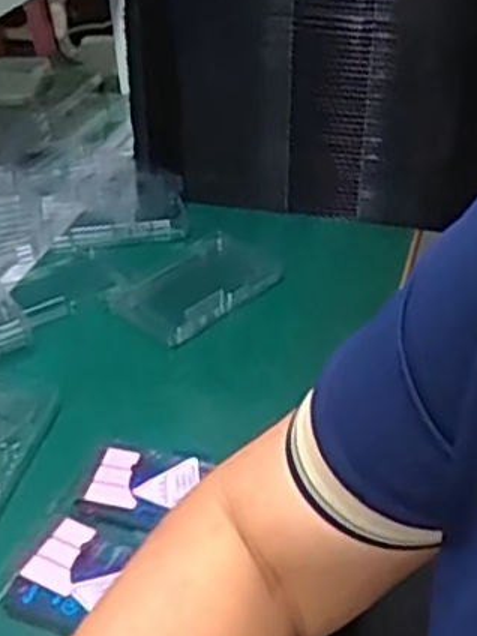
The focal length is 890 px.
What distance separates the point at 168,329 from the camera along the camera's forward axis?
26.21 inches

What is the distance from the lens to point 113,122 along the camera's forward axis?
0.947m

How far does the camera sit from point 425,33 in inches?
27.63

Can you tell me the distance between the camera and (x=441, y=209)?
0.767 m

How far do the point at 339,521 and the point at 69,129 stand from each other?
0.659 metres

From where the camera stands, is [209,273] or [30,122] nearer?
[209,273]

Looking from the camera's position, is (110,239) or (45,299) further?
(110,239)

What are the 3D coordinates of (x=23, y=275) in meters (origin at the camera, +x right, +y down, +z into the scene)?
(-0.176, -0.035, 0.740)

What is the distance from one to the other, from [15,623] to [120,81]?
0.654 meters

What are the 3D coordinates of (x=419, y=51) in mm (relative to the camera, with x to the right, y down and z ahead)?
(145, -213, 709)

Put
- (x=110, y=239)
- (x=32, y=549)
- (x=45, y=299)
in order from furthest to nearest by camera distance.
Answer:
(x=110, y=239)
(x=45, y=299)
(x=32, y=549)

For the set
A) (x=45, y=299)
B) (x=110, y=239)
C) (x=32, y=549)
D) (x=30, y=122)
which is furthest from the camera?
(x=30, y=122)

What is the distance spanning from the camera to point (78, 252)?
0.762m

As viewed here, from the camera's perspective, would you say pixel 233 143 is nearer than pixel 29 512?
No

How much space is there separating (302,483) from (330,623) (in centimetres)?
8.1

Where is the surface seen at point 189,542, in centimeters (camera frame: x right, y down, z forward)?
(-2.0, 9.5, 37.3)

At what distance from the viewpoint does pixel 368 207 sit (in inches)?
31.19

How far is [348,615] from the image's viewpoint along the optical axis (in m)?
0.393

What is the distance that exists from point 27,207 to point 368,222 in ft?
0.986

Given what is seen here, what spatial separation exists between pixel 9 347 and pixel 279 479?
336 millimetres

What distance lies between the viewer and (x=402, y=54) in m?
0.714

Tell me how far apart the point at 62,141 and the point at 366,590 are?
2.043 feet

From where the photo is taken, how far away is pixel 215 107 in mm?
794
